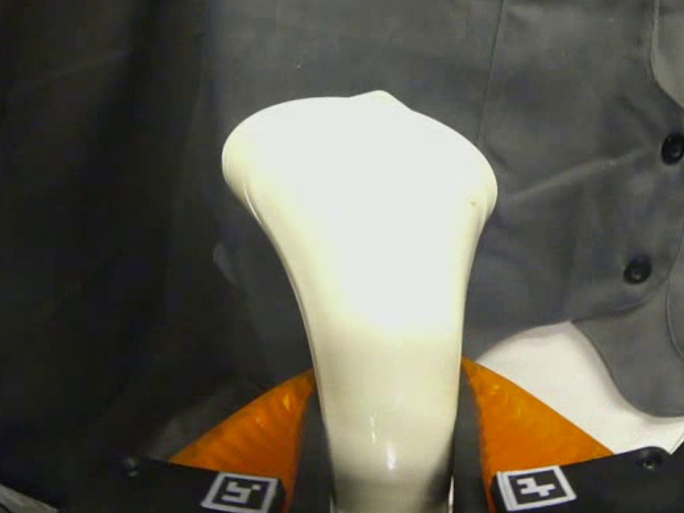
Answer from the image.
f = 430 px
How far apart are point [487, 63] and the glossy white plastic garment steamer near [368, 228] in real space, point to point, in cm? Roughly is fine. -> roughly 12 centimeters
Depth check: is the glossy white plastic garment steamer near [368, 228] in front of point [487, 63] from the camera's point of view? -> yep
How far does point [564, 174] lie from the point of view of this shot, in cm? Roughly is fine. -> Somewhere near 19 centimeters.
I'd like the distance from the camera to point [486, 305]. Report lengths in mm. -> The depth is 242 millimeters.
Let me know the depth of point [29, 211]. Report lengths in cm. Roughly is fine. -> That's 55 centimeters.
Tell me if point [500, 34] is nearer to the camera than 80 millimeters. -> nope
